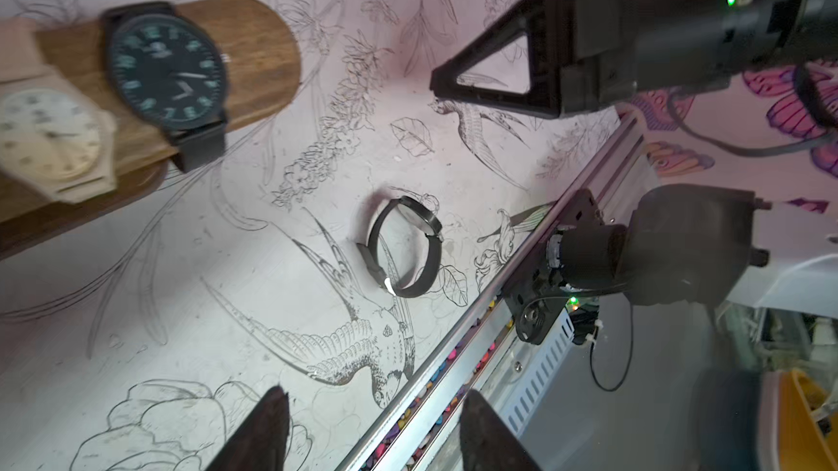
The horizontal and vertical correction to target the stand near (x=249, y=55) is 5.6 centimeters left and 8.5 centimeters up.
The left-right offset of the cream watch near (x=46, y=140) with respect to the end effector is 10.6 centimeters left.
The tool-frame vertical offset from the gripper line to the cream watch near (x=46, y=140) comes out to 6.3 centimeters up.
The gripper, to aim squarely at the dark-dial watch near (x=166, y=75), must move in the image up.
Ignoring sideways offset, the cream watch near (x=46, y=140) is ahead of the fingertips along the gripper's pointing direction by 4.3 centimeters.
